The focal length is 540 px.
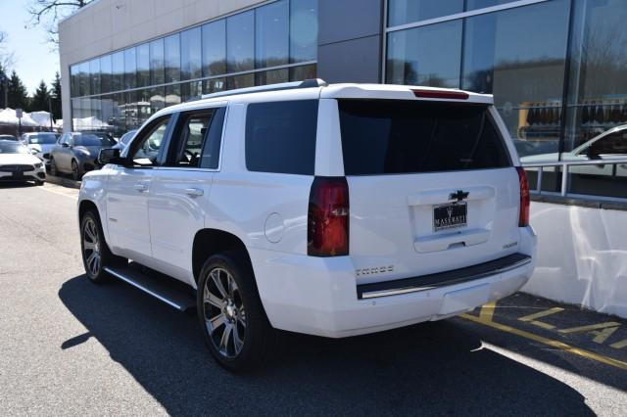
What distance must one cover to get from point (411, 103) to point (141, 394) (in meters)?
2.60

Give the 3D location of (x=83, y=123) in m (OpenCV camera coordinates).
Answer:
(-13.06, -4.82, 30.56)

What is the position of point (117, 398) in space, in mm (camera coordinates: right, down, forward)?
(-1258, 1220, 3441)

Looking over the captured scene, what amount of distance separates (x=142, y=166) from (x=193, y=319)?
1.50 metres

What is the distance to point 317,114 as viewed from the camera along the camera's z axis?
10.7ft

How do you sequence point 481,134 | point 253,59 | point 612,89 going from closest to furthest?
point 481,134 < point 612,89 < point 253,59

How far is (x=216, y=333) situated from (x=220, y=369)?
28 cm

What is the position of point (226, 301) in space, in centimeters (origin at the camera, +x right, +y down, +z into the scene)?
(-63, 68, 388)

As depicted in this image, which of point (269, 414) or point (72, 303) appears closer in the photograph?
point (269, 414)

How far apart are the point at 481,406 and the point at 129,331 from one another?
291cm

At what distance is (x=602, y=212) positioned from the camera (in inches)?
206

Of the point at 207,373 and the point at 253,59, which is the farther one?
the point at 253,59

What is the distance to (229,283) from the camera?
3791mm

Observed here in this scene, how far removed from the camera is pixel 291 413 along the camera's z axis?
3268 millimetres

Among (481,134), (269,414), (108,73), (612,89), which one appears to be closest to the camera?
(269,414)

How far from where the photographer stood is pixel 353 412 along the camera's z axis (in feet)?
10.7

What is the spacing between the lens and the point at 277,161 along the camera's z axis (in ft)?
11.4

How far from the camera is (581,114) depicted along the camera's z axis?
9.09 meters

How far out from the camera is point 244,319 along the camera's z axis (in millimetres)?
3666

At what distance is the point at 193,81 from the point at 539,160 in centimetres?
1326

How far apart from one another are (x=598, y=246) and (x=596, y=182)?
304 centimetres

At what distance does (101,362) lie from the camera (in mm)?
3980
